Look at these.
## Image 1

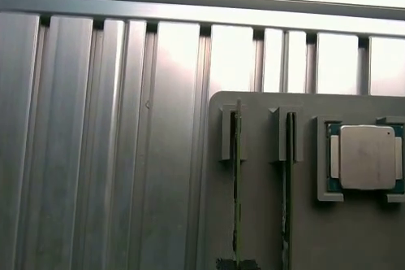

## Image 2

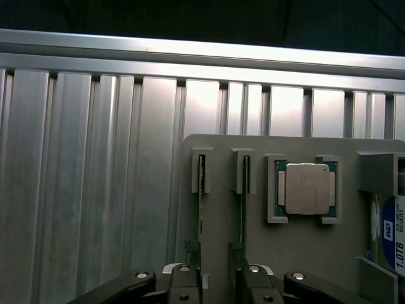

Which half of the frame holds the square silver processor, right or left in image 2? Right
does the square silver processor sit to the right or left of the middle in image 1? Right
